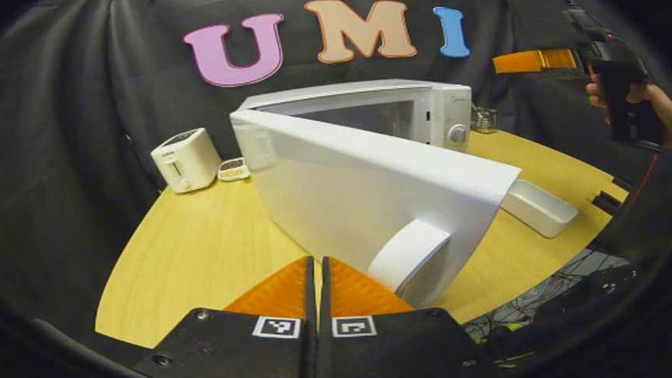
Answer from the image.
Q: So how far away from us is the surface at column 487, row 87 in this picture? Use mm. No need to be exact. Write numbers in words.
A: Seven hundred sixty-three millimetres
Q: Work out how far the surface at column 350, row 218 is from the camera's viewpoint. Use mm. No need to be exact. Write numbers in words.
A: One hundred eighty-eight millimetres
Q: Is the surface at column 218, row 157 nearer to the camera than the surface at column 279, row 213, or the other way round?
A: The surface at column 279, row 213
Q: Of the surface at column 204, row 137 and the surface at column 300, row 191, which has the smaller depth?
A: The surface at column 300, row 191
Q: how far away is the surface at column 142, row 52 from the camera in this shot
Use mm. No need to be exact. Write numbers in words.
A: Four hundred seventy-four millimetres
